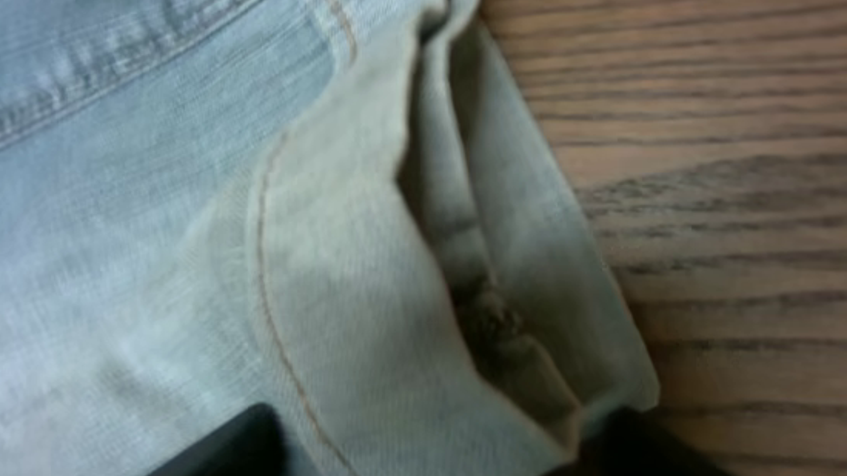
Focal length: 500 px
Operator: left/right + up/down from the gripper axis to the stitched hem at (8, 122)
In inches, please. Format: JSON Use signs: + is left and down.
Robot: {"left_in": 5.5, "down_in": -1.7}
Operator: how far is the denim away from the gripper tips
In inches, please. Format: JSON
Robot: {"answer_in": 4.0}
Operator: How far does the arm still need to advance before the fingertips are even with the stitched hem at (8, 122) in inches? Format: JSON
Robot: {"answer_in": 3.5}
